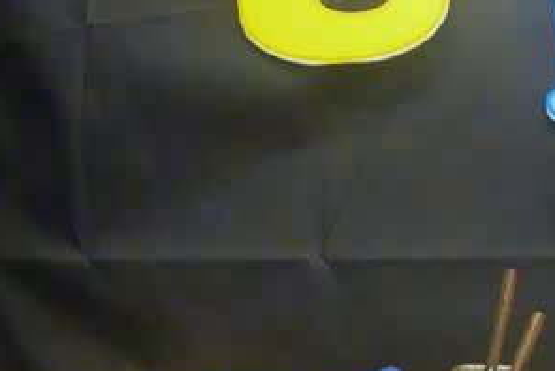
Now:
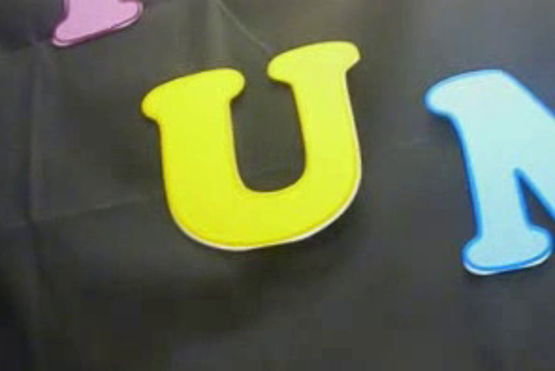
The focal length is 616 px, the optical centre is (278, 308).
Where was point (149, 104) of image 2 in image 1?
out of view
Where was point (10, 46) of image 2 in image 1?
out of view
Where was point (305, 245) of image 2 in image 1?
[381, 69]
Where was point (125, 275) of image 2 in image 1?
[180, 81]
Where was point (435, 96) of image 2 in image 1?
out of view
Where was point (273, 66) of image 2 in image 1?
out of view
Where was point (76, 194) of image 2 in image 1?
[139, 5]
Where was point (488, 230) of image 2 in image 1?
out of view
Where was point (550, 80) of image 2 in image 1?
out of view
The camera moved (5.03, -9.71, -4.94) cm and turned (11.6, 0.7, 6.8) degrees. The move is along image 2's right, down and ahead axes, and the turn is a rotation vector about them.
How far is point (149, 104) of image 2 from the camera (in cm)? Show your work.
Match in image 1: out of view, so can't triangulate
Estimated depth ≈ 81.8 cm
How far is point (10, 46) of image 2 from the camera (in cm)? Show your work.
Match in image 1: out of view, so can't triangulate
Estimated depth ≈ 88.2 cm
